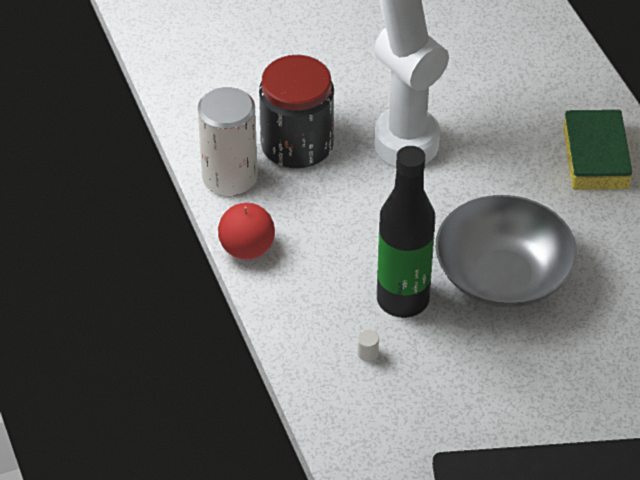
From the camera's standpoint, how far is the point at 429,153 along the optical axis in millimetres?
2258

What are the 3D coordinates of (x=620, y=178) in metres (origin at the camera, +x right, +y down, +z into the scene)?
(0.351, -0.072, 2.229)

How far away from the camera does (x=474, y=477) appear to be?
1.968 meters

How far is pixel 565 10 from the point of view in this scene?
2.447 meters

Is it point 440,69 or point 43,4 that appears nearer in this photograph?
point 440,69

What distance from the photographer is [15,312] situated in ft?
10.897

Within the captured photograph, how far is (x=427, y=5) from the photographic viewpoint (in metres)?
2.453

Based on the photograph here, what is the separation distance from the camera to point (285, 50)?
2.398 meters

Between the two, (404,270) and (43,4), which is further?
(43,4)

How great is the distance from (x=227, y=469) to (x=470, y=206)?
1074 mm

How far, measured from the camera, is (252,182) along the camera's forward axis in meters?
2.236

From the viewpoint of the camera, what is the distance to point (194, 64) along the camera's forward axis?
7.812 ft

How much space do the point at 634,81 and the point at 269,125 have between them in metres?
1.630

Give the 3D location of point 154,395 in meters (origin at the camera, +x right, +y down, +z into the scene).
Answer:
(-0.278, 0.262, 3.206)

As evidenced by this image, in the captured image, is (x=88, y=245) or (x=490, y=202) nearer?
(x=490, y=202)

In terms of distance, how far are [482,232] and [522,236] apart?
4.6 centimetres

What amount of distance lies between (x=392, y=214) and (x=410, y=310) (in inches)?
5.82

